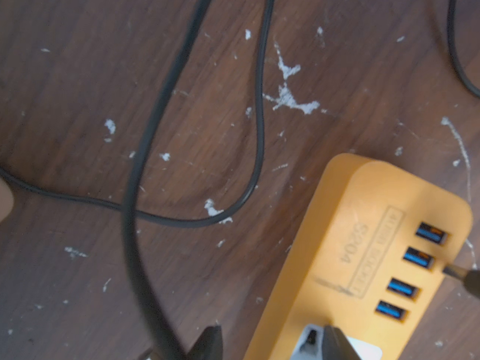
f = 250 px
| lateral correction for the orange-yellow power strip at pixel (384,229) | right |
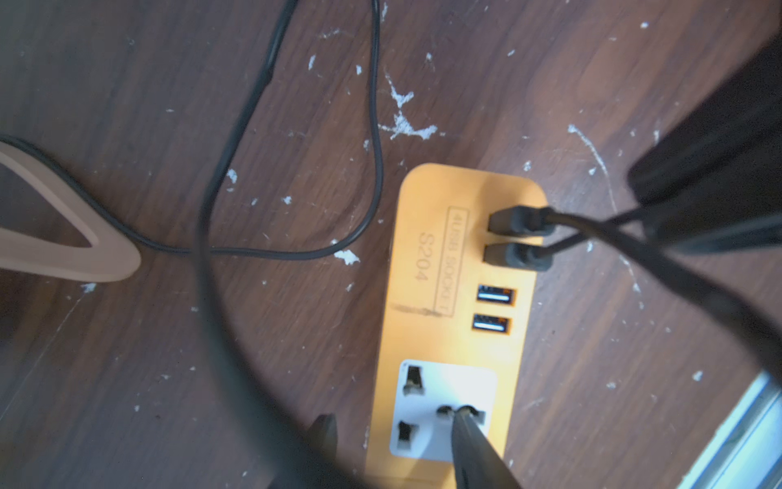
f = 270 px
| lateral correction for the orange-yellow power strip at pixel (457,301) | right |
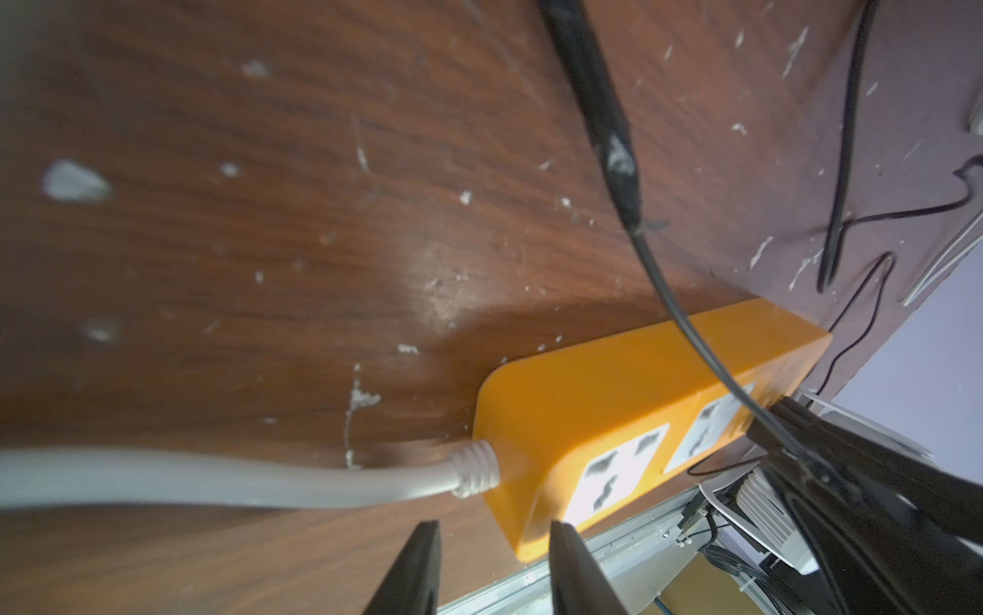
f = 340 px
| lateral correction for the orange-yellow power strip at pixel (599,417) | right |
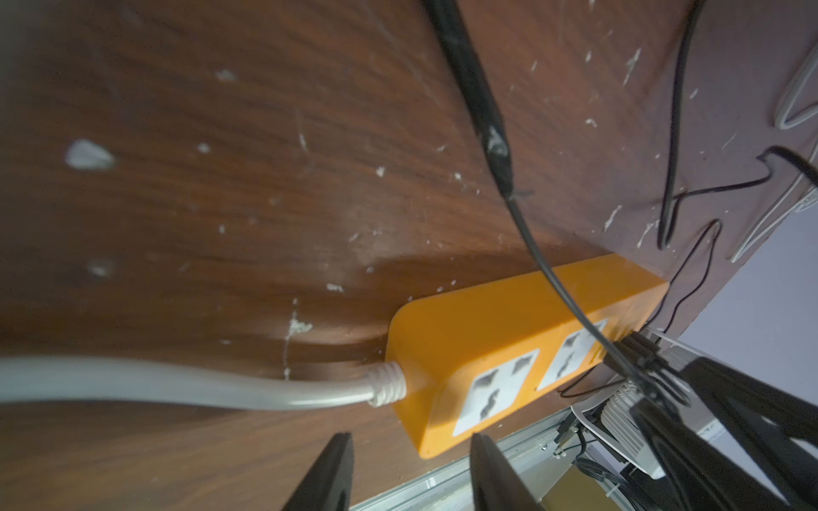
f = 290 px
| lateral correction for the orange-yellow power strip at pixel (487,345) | right |
